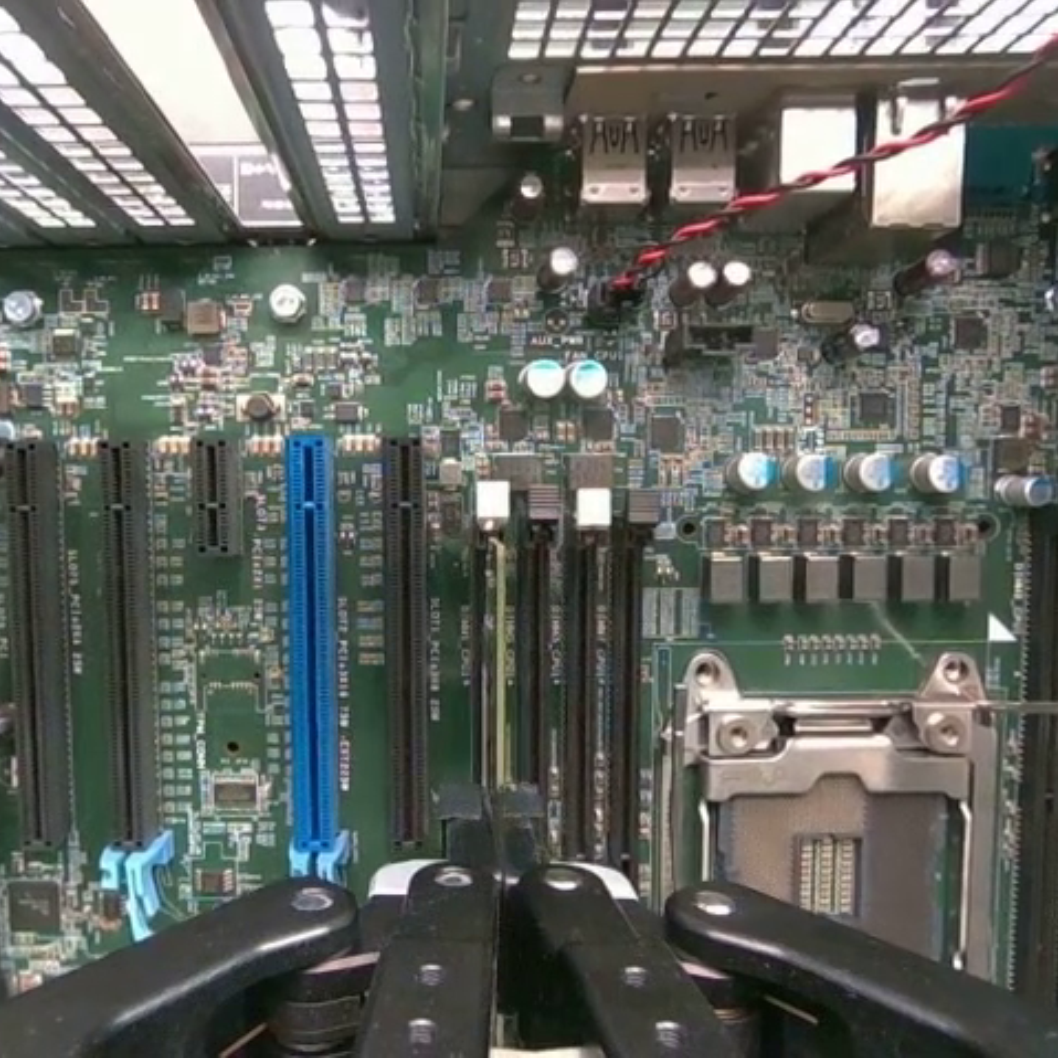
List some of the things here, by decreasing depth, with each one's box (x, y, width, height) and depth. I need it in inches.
- black PCIe slot: [99, 442, 60, 402]; 7.7 in
- black PCIe slot: [7, 440, 64, 406]; 7.6 in
- blue PCIe slot: [285, 435, 62, 446]; 7.6 in
- silver cylindrical capacitor: [994, 475, 64, 33]; 7.5 in
- black PCIe slot: [382, 437, 47, 411]; 7.4 in
- silver cylindrical capacitor: [910, 453, 53, 42]; 7.4 in
- silver cylindrical capacitor: [782, 453, 48, 42]; 7.4 in
- silver cylindrical capacitor: [724, 451, 51, 44]; 7.4 in
- silver cylindrical capacitor: [844, 453, 51, 42]; 7.4 in
- silver cylindrical capacitor: [667, 261, 53, 48]; 7.2 in
- silver cylindrical capacitor: [892, 247, 69, 49]; 7.2 in

